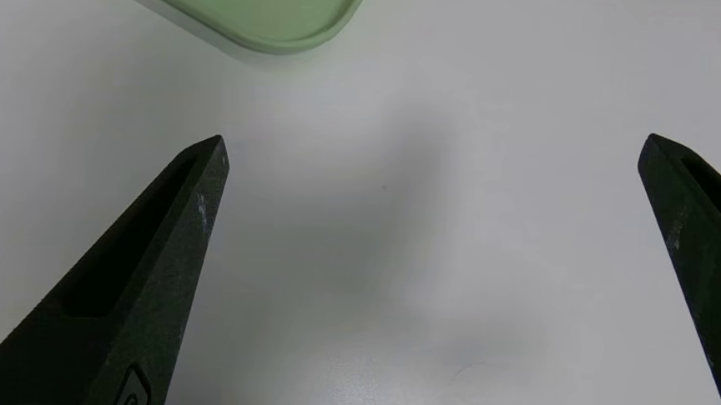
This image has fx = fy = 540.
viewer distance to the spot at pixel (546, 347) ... 22.7 cm.
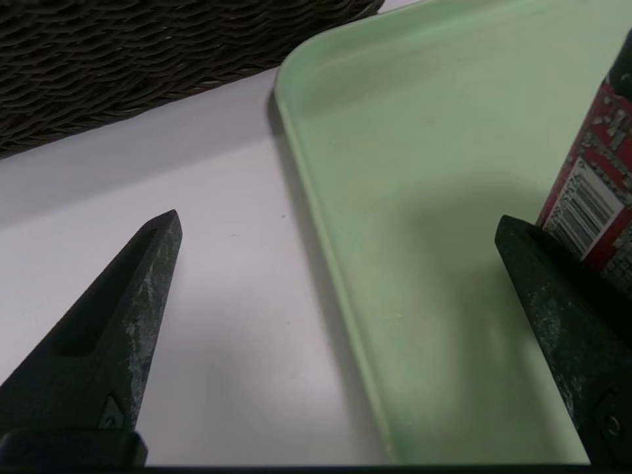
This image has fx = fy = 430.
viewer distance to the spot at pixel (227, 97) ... 21.4 cm.
